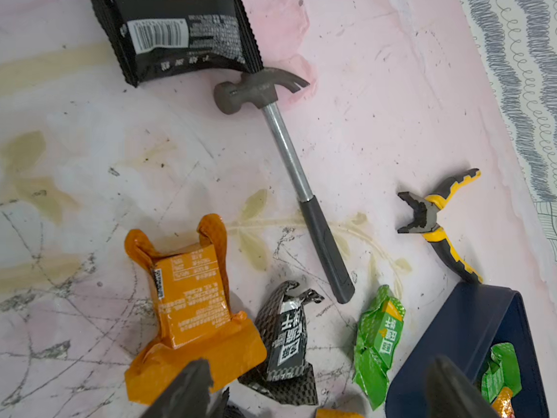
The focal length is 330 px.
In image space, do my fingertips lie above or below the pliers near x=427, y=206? Below.
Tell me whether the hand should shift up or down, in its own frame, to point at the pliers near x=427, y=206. Down.
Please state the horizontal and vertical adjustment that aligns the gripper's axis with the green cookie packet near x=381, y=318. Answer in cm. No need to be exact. 5cm to the right / 11cm down.
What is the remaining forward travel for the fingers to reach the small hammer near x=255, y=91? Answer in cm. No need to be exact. 14cm.
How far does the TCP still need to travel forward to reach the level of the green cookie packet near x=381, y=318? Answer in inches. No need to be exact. 5in.
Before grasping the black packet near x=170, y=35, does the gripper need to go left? Yes.
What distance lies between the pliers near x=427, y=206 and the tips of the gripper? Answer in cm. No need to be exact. 26cm.
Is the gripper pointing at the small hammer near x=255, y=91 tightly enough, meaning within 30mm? No.
